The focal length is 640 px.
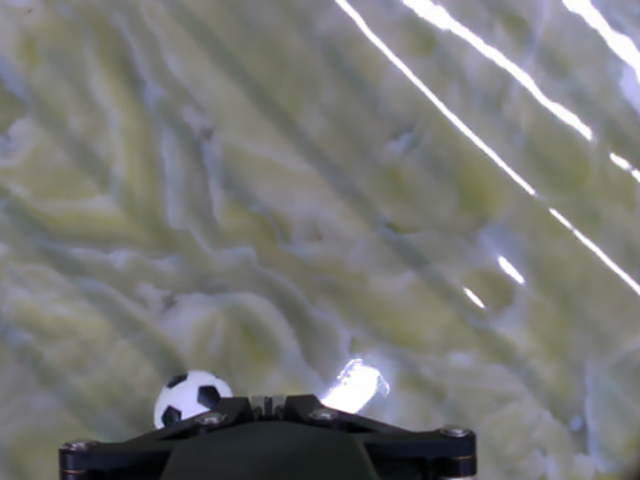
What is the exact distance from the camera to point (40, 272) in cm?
28.7

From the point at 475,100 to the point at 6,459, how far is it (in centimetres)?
27.8

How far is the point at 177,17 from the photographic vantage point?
0.30m

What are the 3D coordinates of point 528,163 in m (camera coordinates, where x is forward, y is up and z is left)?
(0.329, 0.038, -0.103)

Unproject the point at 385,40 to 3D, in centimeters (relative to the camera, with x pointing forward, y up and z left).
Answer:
(32.0, 9.8, -3.2)

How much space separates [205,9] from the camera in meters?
0.30

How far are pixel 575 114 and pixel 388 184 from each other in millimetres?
103

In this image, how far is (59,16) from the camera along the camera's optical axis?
293 millimetres

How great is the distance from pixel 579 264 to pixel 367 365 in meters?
0.12

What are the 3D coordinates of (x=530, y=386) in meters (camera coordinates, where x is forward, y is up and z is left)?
(0.325, -0.072, -0.103)

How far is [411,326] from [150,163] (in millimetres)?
148

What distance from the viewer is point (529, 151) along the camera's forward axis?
33.0 cm

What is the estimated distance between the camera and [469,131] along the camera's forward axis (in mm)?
325

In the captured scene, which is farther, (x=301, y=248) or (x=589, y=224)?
(x=589, y=224)

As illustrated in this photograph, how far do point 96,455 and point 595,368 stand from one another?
277mm

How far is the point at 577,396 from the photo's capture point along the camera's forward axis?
329mm

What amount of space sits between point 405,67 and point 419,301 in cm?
11.5

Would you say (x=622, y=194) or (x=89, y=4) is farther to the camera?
(x=622, y=194)

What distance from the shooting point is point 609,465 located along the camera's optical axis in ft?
1.08

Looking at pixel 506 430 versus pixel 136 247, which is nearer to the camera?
pixel 136 247

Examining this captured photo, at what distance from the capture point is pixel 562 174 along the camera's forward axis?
0.33 meters
